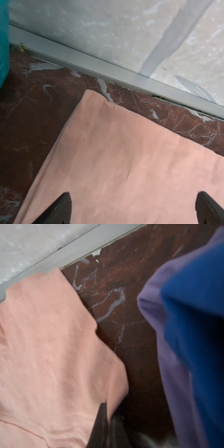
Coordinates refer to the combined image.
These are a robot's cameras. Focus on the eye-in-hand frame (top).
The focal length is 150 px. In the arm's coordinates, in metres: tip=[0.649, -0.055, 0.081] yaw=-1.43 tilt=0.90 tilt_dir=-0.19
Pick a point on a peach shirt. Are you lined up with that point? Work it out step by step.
Peach shirt: pixel (129, 158)
Going straight down, the gripper lands at: (108, 194)
Error right in the picture ≈ 0.021 m
Error up in the picture ≈ 0.031 m
Picture right, in the arm's axes = (cos(yaw), sin(yaw)) = (cos(-1.43), sin(-1.43)) = (0.140, -0.990)
Picture up, in the arm's axes = (-sin(yaw), cos(yaw)) = (0.990, 0.140)
Move = error right × picture right + error up × picture up = 0.021 × (0.140, -0.990) + 0.031 × (0.990, 0.140) = (0.034, -0.016) m
Target = tip + move = (0.649, -0.055) + (0.034, -0.016) = (0.683, -0.071) m
Length of the move = √(0.034² + (-0.016)²) = 0.038 m
Lined up (within 0.02 m)? 0.038 ≥ 0.02, so no
